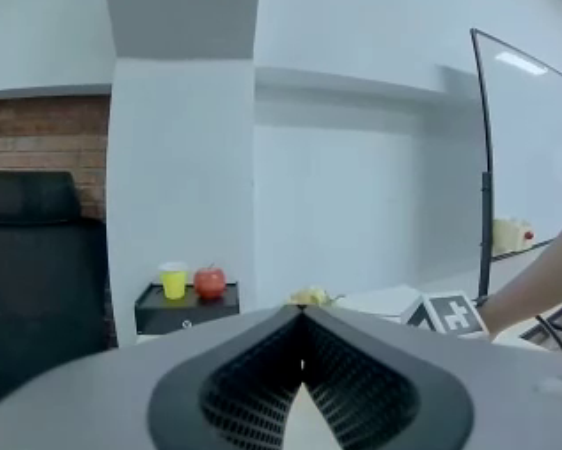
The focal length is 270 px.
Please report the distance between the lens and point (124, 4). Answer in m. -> 0.505 metres
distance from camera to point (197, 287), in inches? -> 26.6 inches
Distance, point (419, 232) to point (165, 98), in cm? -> 109.7 centimetres
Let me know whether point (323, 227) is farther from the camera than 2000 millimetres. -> no
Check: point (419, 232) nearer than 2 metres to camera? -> yes
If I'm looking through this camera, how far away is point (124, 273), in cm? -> 71.2 centimetres
